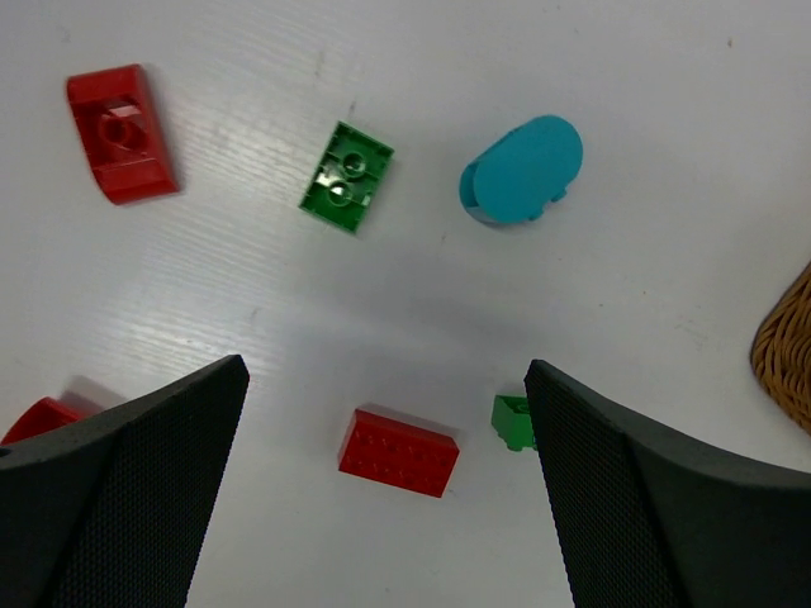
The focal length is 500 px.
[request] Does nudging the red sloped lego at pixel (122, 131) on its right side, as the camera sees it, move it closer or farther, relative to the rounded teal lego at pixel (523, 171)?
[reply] Farther
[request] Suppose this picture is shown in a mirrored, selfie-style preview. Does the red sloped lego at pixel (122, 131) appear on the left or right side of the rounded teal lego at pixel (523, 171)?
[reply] Right
